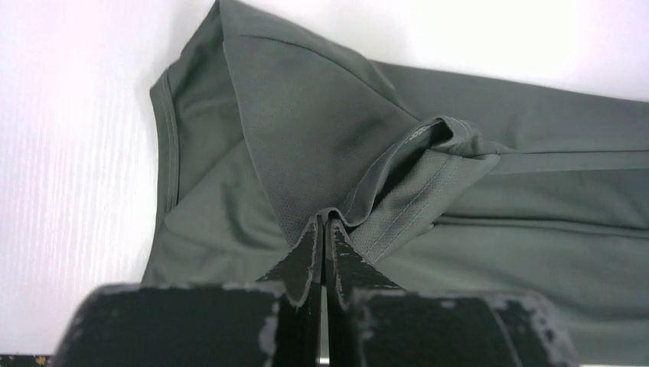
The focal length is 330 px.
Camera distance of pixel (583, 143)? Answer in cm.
27.3 centimetres
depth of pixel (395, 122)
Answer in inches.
9.1 inches
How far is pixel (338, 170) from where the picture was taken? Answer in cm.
21.7 centimetres
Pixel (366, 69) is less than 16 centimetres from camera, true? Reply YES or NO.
NO
